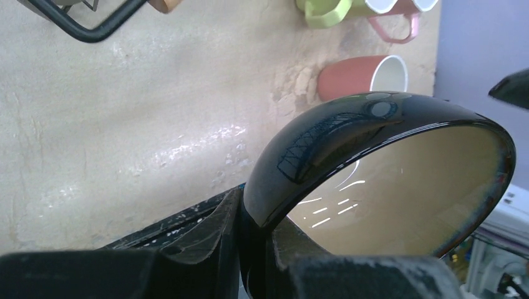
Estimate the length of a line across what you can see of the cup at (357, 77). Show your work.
Actual size ~ 12.1 cm
Edges: (317, 82), (407, 71)
Size in the image = sqrt((407 - 317)**2 + (82 - 71)**2) = 91 px
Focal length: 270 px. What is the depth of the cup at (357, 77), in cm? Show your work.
Distance = focal length * actual size / size in the image = 270 * 12.1 / 91 = 35.9 cm
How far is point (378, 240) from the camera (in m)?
0.16
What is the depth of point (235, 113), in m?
0.34
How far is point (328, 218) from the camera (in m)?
0.17
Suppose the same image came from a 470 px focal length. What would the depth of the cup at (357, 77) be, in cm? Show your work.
Distance = focal length * actual size / size in the image = 470 * 12.1 / 91 = 62.5 cm
